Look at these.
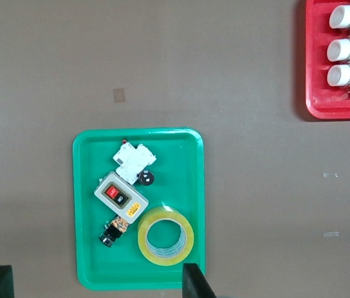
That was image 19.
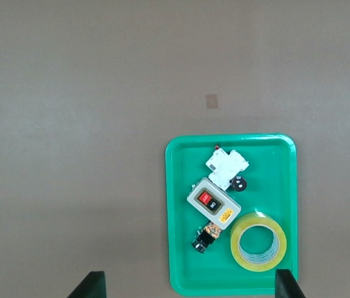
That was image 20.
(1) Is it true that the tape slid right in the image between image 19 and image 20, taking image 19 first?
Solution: yes
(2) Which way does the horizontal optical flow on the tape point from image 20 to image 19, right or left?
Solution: left
